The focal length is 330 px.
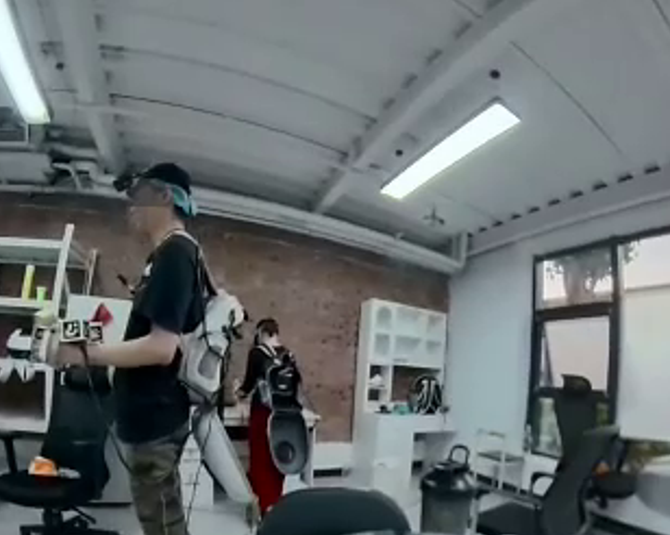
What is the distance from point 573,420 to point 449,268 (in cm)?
233.1

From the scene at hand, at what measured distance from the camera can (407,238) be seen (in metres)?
4.275

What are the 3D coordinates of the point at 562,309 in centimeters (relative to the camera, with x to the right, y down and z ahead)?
(227.6, 31.4, 285.0)

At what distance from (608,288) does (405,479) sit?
8.847 ft

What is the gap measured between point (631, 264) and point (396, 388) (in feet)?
8.821

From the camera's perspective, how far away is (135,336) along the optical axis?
38.58 inches

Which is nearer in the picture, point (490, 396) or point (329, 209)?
point (490, 396)

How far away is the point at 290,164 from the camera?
120.16 inches

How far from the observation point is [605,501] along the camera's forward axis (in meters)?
1.541

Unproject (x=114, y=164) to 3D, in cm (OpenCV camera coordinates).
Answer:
(-188.6, -97.0, 273.8)

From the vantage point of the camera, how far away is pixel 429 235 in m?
4.161

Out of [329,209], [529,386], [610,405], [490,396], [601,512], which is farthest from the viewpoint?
[329,209]

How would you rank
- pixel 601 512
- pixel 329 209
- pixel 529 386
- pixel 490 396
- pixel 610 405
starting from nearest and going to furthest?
pixel 601 512
pixel 610 405
pixel 529 386
pixel 490 396
pixel 329 209

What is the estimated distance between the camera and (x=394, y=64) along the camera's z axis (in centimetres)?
191.0

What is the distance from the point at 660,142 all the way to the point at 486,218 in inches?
74.40

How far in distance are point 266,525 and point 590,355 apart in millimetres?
3129

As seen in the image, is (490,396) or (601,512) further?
(490,396)

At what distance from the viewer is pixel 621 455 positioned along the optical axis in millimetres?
1580

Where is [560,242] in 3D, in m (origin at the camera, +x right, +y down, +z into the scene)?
(2.270, -0.379, 2.997)

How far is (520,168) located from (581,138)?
0.588 metres

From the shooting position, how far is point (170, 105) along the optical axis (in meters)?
2.375

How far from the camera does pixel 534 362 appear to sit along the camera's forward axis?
287.9 cm
